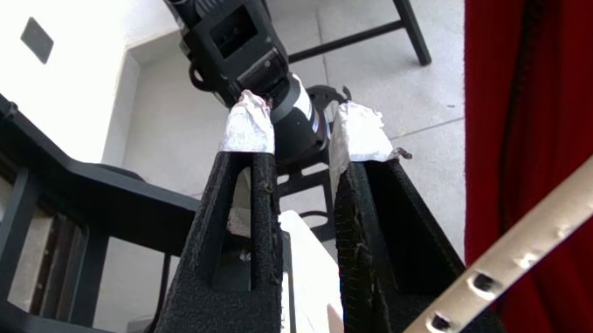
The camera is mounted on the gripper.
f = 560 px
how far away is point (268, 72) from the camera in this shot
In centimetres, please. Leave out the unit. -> 53.5
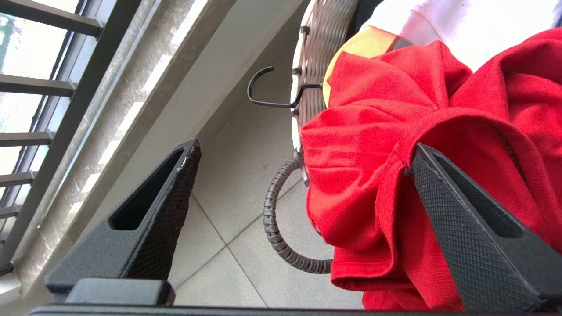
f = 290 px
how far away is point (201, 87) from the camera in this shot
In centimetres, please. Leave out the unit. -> 56.7
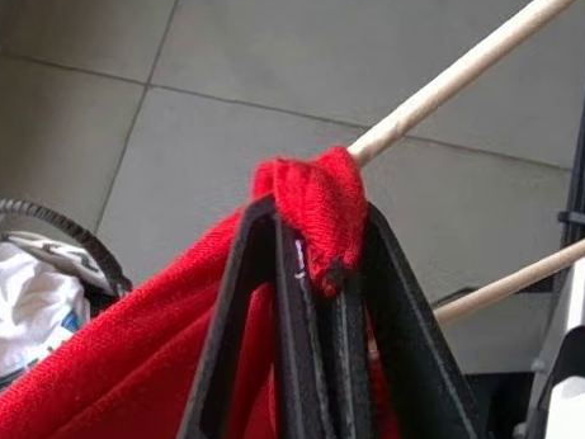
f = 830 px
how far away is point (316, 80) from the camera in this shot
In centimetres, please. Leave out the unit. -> 117.2
